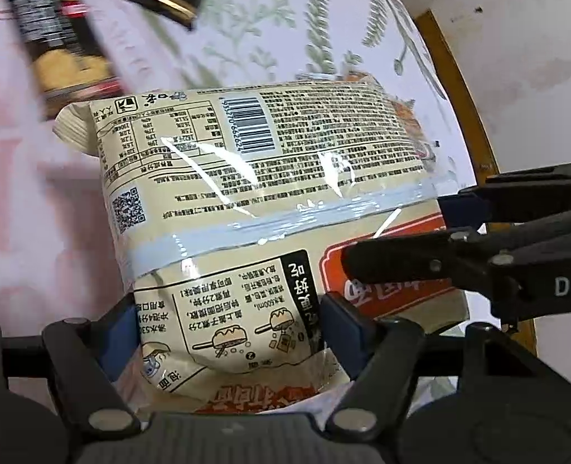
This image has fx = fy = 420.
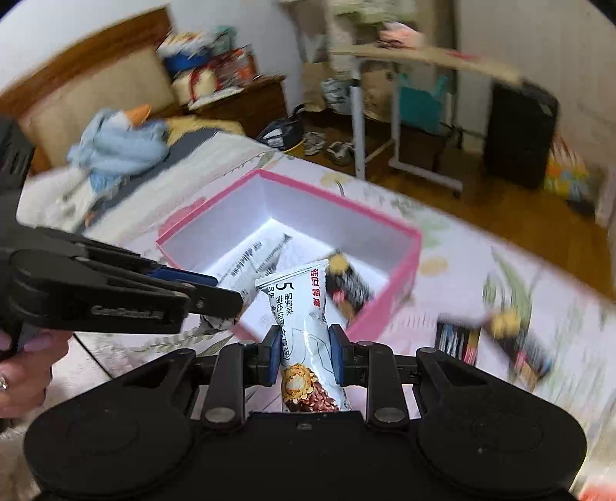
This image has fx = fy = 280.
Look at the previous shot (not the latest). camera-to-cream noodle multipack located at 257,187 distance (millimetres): 145
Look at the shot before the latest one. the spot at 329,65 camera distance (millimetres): 430
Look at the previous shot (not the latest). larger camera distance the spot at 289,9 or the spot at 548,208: spot at 289,9
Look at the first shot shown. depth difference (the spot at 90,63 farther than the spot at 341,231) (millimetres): 99
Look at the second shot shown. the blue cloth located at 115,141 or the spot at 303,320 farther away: blue cloth located at 115,141
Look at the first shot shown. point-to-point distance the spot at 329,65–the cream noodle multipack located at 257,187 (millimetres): 336
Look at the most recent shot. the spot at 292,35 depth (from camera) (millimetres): 1412
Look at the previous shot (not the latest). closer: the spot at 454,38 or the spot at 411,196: spot at 411,196
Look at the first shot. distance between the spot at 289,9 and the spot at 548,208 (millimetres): 373
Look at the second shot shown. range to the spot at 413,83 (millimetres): 1405
